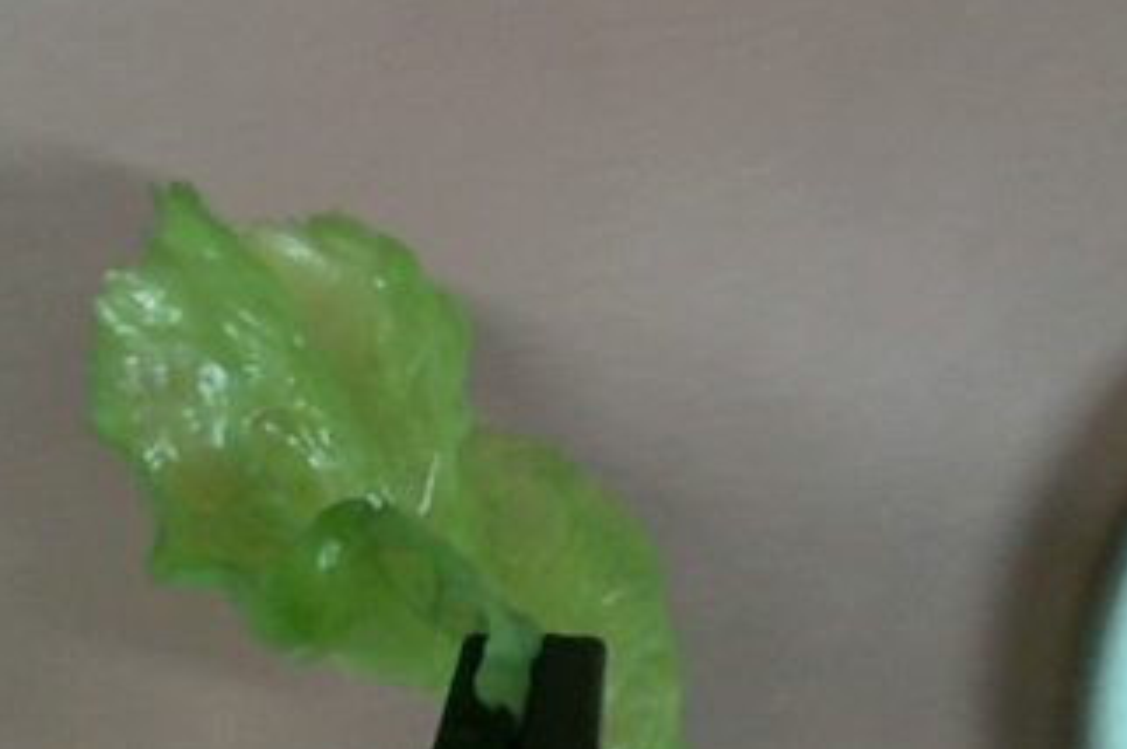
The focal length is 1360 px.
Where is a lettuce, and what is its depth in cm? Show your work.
Location: (302, 446)
Opposite edges: (95, 358), (657, 553)
Size in the image = √((657 − 95)² + (553 − 358)²) = 595 px
Real size ≈ 7.6 cm
Depth = focal length × real size / size in the image = 1360 × 7.6 / 595 = 17.4 cm
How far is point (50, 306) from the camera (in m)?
0.263
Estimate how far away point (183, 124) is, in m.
0.269
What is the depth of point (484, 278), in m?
0.289
